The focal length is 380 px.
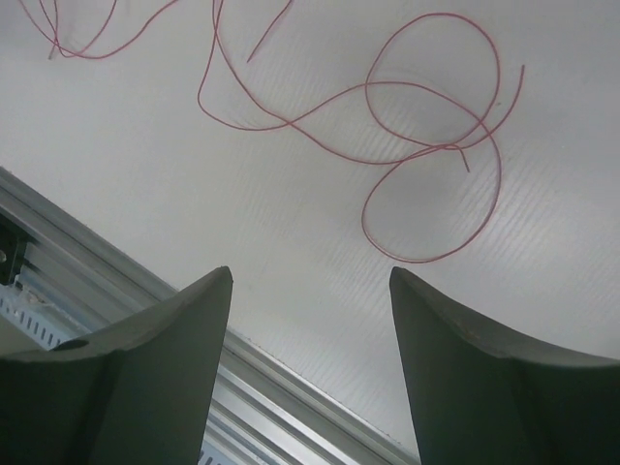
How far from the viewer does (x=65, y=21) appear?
32.6 centimetres

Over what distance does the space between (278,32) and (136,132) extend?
15.1 cm

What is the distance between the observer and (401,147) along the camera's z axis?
0.26m

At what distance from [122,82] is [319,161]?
0.616 feet

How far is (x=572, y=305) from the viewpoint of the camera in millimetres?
252

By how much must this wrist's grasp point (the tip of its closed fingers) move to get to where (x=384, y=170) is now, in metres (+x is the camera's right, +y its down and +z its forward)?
(0.054, -0.065, 0.121)

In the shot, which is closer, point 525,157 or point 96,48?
point 525,157

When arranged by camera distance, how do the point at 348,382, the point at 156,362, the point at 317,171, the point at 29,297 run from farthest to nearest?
the point at 29,297 > the point at 348,382 > the point at 317,171 > the point at 156,362

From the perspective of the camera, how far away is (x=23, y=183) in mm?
381

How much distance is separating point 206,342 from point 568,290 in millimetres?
244

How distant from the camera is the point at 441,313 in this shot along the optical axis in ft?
0.32

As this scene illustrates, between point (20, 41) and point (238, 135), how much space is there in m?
0.24

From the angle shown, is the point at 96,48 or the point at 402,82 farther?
the point at 96,48

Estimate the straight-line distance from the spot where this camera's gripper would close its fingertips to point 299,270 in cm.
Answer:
15.8

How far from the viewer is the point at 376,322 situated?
29.7 centimetres

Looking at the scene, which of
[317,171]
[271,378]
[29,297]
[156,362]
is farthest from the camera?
[29,297]

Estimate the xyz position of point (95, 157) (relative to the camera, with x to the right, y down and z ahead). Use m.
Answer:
(-0.199, -0.074, 0.346)

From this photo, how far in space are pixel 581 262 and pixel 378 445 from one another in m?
0.21

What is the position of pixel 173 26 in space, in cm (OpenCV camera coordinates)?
(-10.9, -16.7, 29.7)

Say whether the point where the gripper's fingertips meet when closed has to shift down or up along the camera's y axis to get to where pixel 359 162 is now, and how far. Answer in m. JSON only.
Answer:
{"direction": "up", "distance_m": 0.072}

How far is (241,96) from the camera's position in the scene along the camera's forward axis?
292 millimetres

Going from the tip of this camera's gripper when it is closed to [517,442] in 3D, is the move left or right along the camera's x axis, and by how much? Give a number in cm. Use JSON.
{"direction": "right", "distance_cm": 3.6}

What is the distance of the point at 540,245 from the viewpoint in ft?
0.82

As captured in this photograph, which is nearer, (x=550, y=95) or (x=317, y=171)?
(x=550, y=95)

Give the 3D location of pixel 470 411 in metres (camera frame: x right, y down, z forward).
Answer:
(0.032, 0.035, 0.076)

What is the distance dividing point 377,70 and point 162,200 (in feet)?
0.69

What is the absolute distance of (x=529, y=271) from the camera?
0.26 m
